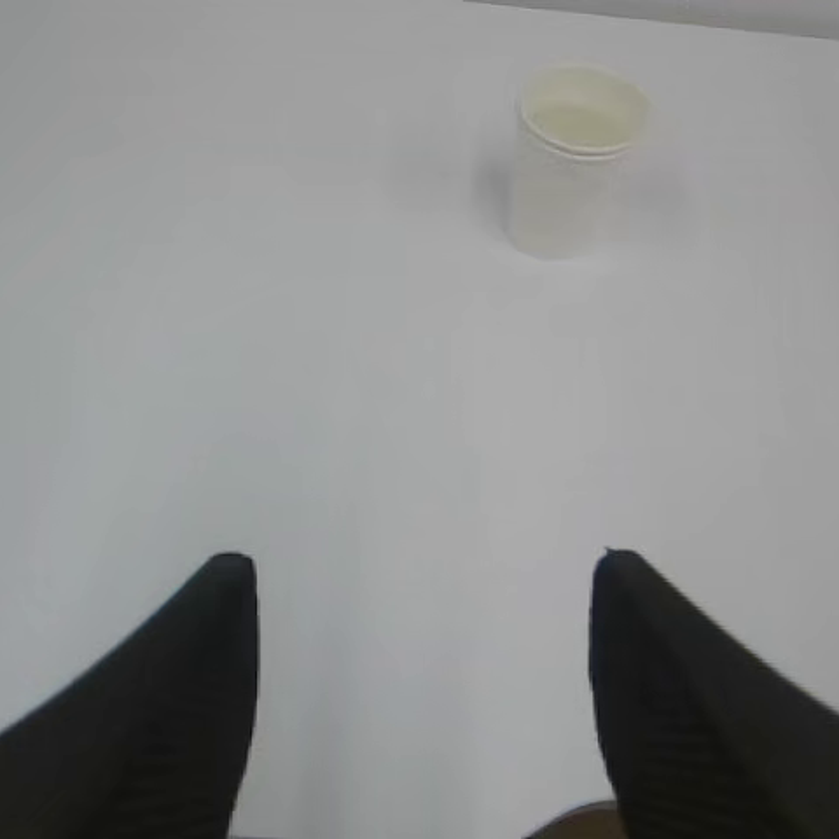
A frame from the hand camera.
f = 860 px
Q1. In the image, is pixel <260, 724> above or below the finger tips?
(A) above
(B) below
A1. (B)

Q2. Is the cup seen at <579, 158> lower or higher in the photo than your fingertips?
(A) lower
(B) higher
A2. (B)

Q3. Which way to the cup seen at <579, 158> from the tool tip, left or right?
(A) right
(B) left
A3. (A)

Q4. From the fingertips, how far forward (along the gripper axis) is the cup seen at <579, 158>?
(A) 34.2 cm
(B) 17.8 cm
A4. (A)

